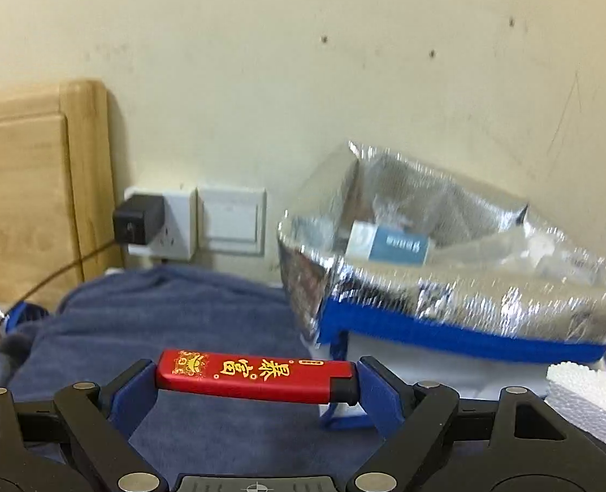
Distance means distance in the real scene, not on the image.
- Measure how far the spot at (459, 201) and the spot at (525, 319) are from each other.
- About 25.2cm
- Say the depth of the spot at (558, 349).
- About 24.3cm
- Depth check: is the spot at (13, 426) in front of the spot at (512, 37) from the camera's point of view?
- Yes
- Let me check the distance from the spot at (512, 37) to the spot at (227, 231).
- About 44.7cm
